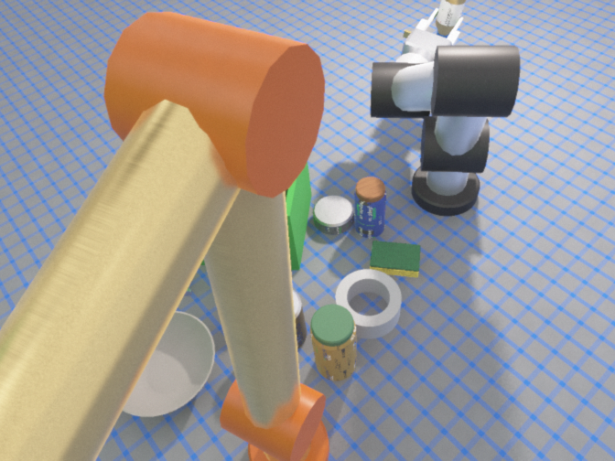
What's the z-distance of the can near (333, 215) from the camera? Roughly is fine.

roughly 40 inches

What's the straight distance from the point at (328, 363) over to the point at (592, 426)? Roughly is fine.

roughly 16 inches

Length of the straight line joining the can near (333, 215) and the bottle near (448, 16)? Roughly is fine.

roughly 21 inches

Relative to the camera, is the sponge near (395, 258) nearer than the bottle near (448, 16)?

yes

